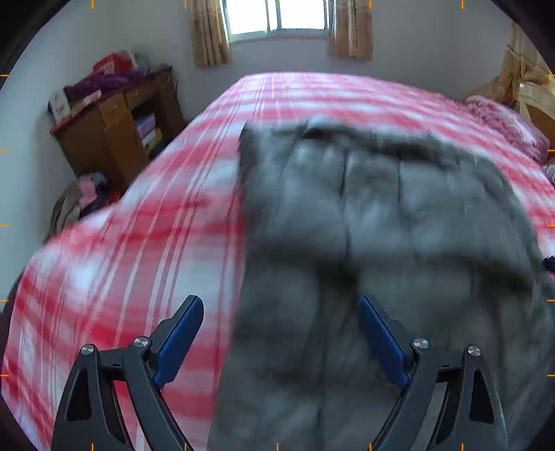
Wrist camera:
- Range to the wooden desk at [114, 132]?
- roughly 91.4 cm
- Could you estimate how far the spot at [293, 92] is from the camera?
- roughly 60.7 cm
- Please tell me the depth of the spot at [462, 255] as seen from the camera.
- roughly 15.5 cm
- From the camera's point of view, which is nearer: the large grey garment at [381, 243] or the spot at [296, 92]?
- the large grey garment at [381, 243]
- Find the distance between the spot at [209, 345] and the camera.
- roughly 15.0 cm
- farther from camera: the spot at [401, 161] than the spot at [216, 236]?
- yes
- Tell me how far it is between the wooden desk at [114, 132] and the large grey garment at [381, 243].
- roughly 150.1 cm
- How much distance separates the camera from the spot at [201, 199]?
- roughly 26.1 cm
